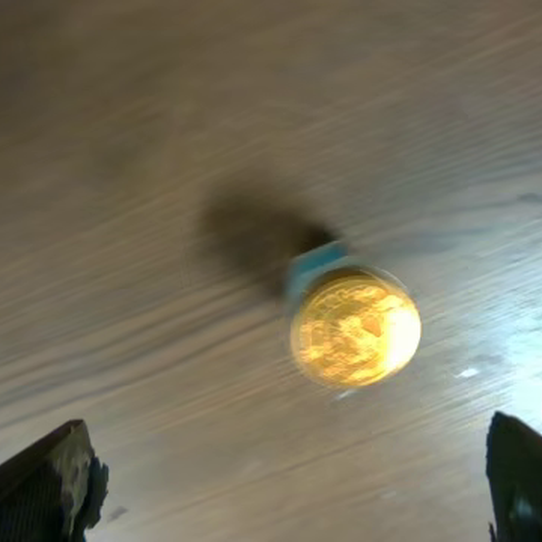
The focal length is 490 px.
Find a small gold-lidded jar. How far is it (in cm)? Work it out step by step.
Pixel: (357, 328)
Opposite edges: (291, 327), (420, 327)
Apparent size = 420 − 291 = 129 px
Real size ≈ 4.3 cm
Distance = focal length × real size / apparent size = 490 × 4.3 / 129 = 16.3 cm
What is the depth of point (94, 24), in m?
0.180
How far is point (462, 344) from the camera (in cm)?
21.7
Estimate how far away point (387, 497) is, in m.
0.239
